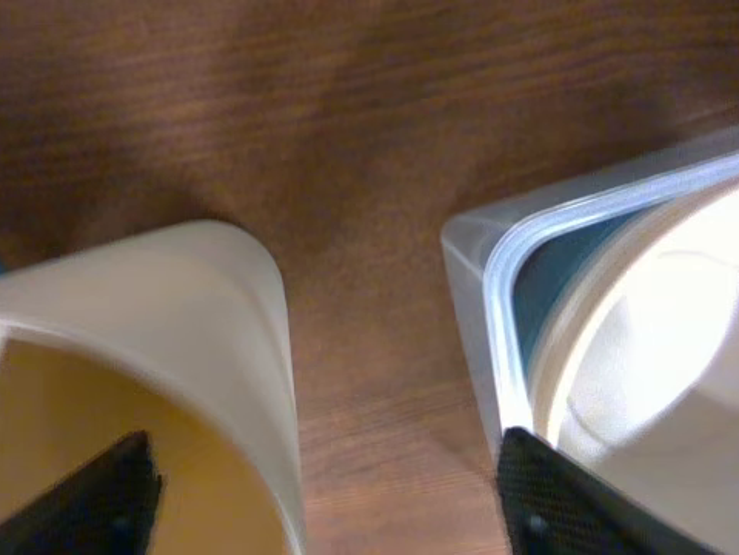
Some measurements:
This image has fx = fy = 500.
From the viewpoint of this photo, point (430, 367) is 9.8 inches away.
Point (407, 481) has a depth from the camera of 10.4 inches.
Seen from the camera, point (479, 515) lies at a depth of 10.7 inches.
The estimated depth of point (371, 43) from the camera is 8.3 inches.
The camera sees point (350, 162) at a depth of 8.8 inches.
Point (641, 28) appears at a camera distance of 8.8 inches.
